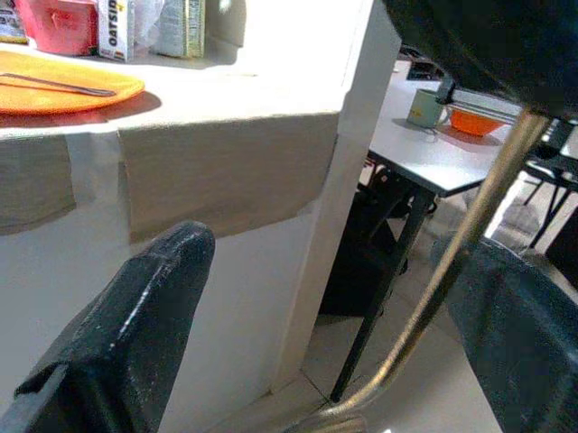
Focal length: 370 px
> Given the spot at (35, 247) and the spot at (244, 54), return the one farther from the camera.
spot at (244, 54)
> Which one is deeper in the image, the spot at (179, 348) or the spot at (188, 15)?
spot at (188, 15)
> Which is closest to the camera between the spot at (530, 342) and the spot at (204, 135)?
spot at (530, 342)
> I need to know: is the spot at (142, 239) over 31 centimeters from the camera?
Yes
> Work out how far the spot at (142, 239) is from the spot at (244, 54). Use centimetres.
44.4
